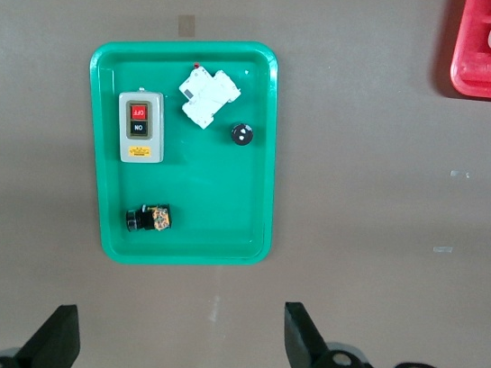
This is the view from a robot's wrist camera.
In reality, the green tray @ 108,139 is 26 centimetres wide.
